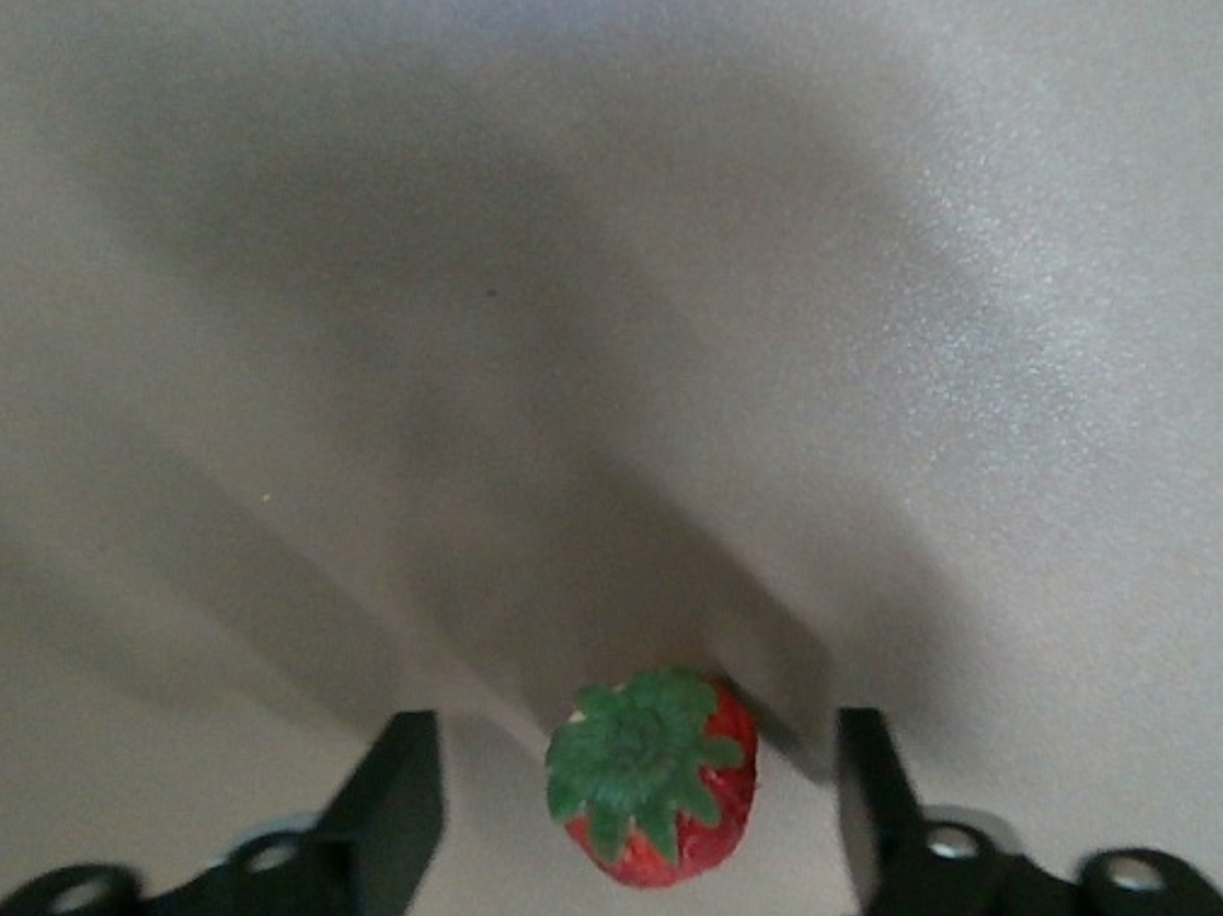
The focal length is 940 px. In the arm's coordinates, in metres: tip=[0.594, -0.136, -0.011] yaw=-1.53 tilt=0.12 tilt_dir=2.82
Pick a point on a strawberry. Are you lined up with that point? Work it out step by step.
Strawberry: at (650, 764)
Spot straight below the gripper: (639, 757)
Gap right in the image ~ 0.005 m
Gap up in the image ~ 0.017 m
Image right, in the arm's axes = (cos(yaw), sin(yaw)) = (cos(-1.53), sin(-1.53)) = (0.041, -0.999)
Image up, in the arm's axes = (-sin(yaw), cos(yaw)) = (0.999, 0.041)
Move = gap right * image right + gap up * image up = 0.005 * (0.041, -0.999) + 0.017 * (0.999, 0.041) = (0.017, -0.004) m
Target = tip + move = (0.594, -0.136) + (0.017, -0.004) = (0.611, -0.140) m
Length of the move = sqrt(0.017**2 + (-0.004)**2) = 0.017 m
Lined up (within 0.02 m)? 0.017 < 0.02, so yes
